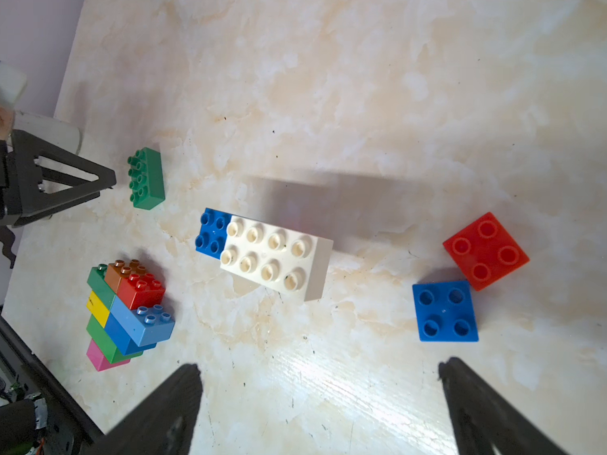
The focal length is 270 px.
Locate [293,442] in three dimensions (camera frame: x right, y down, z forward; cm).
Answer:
(-0.7, 15.7, 21.6)

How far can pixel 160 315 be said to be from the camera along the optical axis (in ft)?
0.988

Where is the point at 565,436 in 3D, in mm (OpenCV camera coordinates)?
(141, 104, 137)

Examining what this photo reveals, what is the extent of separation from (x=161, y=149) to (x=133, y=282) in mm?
165

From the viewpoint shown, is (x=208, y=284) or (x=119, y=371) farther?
(x=119, y=371)

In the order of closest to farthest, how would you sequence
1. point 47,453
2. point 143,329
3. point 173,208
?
1. point 143,329
2. point 173,208
3. point 47,453

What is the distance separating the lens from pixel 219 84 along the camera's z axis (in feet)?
1.094

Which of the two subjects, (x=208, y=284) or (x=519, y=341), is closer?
(x=519, y=341)

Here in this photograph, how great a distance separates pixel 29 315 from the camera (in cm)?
49.6

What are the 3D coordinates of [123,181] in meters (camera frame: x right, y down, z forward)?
(-0.255, -0.062, 0.408)

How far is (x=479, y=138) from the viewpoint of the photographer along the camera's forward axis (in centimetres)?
18.0

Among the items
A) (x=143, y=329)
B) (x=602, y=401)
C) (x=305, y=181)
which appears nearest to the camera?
(x=602, y=401)

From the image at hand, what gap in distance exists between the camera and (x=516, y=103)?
172 mm

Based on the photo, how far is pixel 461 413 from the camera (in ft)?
0.270

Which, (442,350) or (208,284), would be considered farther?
(208,284)

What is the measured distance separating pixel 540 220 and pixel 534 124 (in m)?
0.059

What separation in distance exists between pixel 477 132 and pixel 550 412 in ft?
0.535

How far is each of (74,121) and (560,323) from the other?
28.30 inches

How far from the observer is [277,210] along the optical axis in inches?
10.22

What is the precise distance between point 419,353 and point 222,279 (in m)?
0.191

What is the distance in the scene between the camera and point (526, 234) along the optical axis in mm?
159

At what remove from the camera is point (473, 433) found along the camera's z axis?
0.079m

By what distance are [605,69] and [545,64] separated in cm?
3.1
